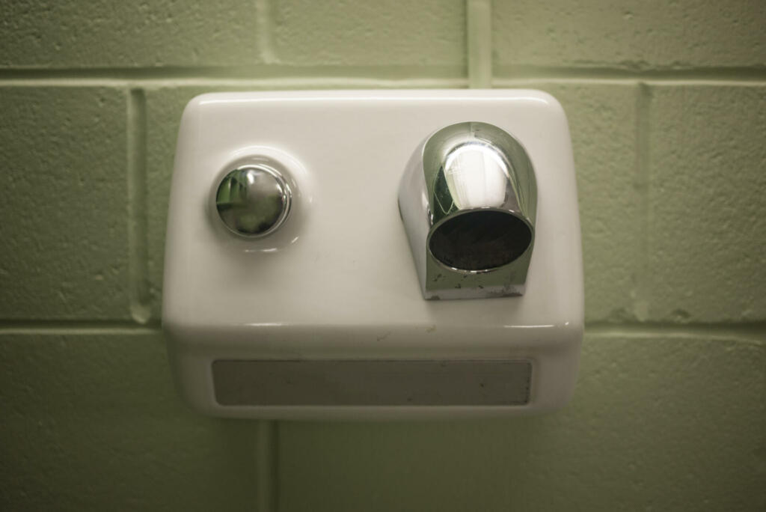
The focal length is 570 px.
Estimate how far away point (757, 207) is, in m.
0.45
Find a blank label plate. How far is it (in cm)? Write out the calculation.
Location: (371, 383)
Edges: (215, 383), (529, 383)
Size in the image = 529 - 215 = 314 px
Physical size: about 20.8 cm
Distance = focal length * physical size / size in the image = 570 * 20.8 / 314 = 37.8 cm
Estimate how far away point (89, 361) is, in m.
0.47
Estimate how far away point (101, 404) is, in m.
0.47
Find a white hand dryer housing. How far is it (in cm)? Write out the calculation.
Location: (374, 255)
Edges: (165, 255), (579, 252)
Size in the image = sqrt((579 - 165)^2 + (255 - 252)^2) = 414 px
Physical size: about 27.2 cm
Distance = focal length * physical size / size in the image = 570 * 27.2 / 414 = 37.4 cm
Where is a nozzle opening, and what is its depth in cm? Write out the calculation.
Location: (479, 240)
Edges: (428, 246), (532, 233)
Size in the image = sqrt((532 - 428)^2 + (246 - 233)^2) = 105 px
Physical size: about 6.3 cm
Distance = focal length * physical size / size in the image = 570 * 6.3 / 105 = 34.2 cm
